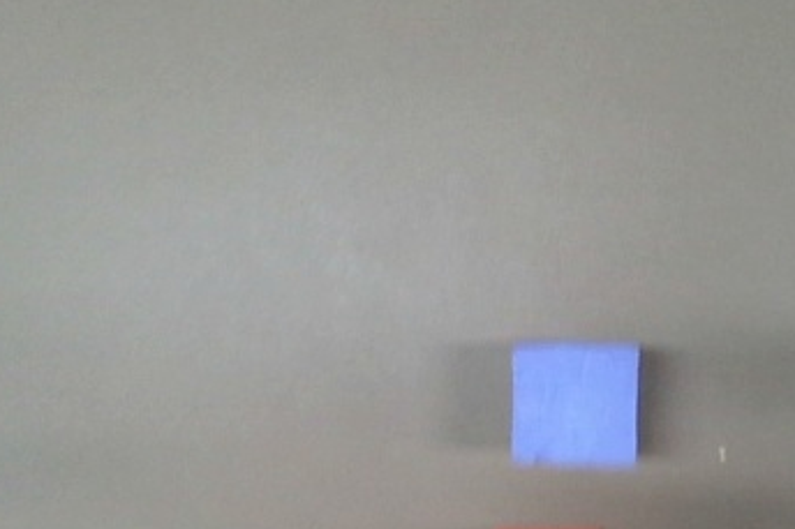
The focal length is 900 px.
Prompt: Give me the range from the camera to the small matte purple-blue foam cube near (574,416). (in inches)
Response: 17.2

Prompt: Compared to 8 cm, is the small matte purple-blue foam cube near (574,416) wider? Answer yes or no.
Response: no

